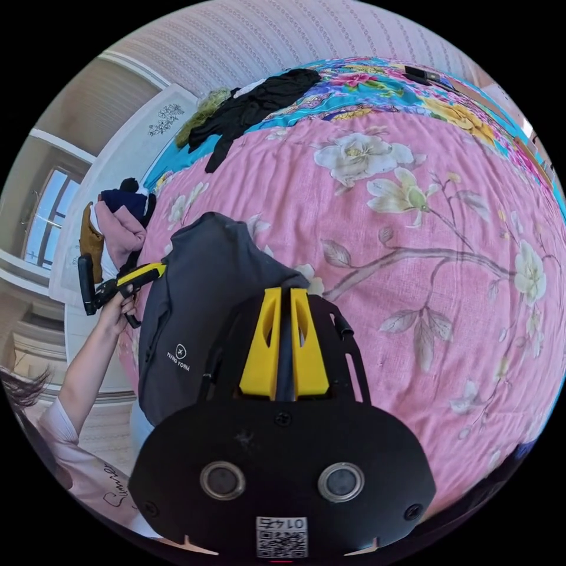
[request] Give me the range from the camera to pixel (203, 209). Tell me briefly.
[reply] I'd say 10.9 in.
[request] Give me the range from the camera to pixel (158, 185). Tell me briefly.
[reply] I'd say 20.8 in.
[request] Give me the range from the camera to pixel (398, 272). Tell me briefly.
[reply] I'd say 4.8 in.
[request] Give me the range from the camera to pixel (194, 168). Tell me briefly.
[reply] I'd say 15.2 in.
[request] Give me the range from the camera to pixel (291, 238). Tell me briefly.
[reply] I'd say 7.2 in.
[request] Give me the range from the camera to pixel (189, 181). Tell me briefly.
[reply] I'd say 14.2 in.
